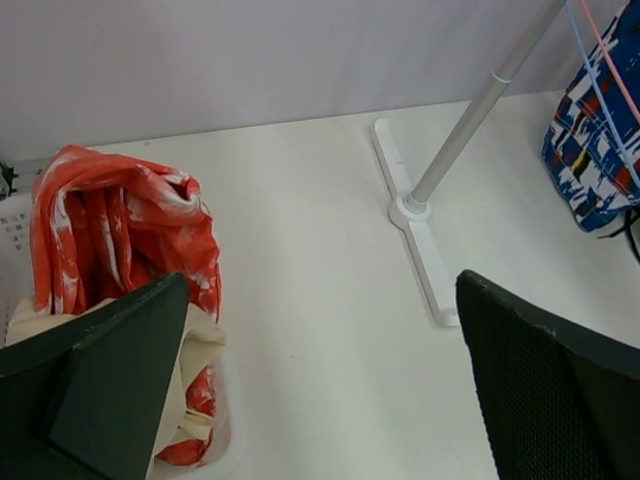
Query: In this image, is the spot at pixel x=467, y=411 over 700mm away from the camera? Yes or no?
Result: No
Query: Need depth of the spot at pixel x=91, y=181 from the camera.
Result: 357mm
Query: Compute the depth of the spot at pixel x=398, y=452 in camera coordinates.
Result: 508mm
Query: Can you see whether the spot at pixel x=352, y=447 or the spot at pixel x=440, y=283 is farther from the camera?
Result: The spot at pixel x=440, y=283
Query: Quick one: the spot at pixel x=30, y=113 or the spot at pixel x=459, y=55, which is farther out from the camera?
Result: The spot at pixel x=459, y=55
Query: What's the straight distance from the spot at pixel x=352, y=447 over to the spot at pixel x=398, y=452?
Result: 51mm
Query: Can you estimate how far the spot at pixel x=30, y=113 is from the spot at pixel x=440, y=283?
Result: 609mm
